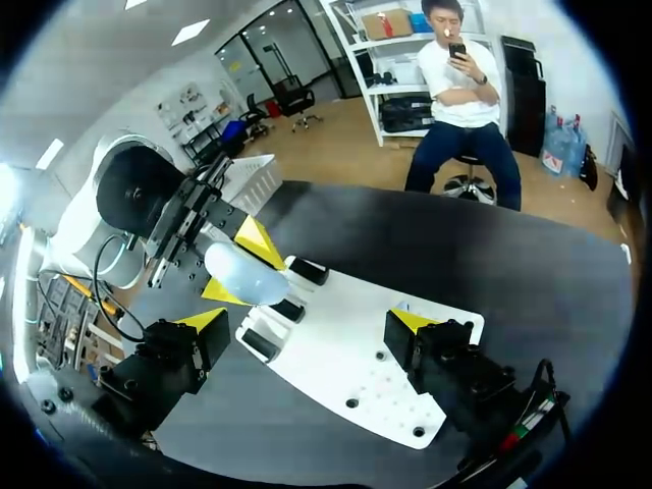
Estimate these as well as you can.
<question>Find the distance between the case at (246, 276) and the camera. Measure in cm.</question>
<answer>Approximately 12 cm.</answer>
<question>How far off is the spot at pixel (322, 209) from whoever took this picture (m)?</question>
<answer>Approximately 0.41 m.</answer>
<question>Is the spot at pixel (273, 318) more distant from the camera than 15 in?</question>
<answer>no</answer>
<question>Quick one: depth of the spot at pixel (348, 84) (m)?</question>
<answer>About 3.09 m.</answer>
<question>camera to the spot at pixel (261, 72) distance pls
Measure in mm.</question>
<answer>The spot at pixel (261, 72) sits about 3499 mm away.</answer>
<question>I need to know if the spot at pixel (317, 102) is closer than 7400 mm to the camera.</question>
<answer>yes</answer>
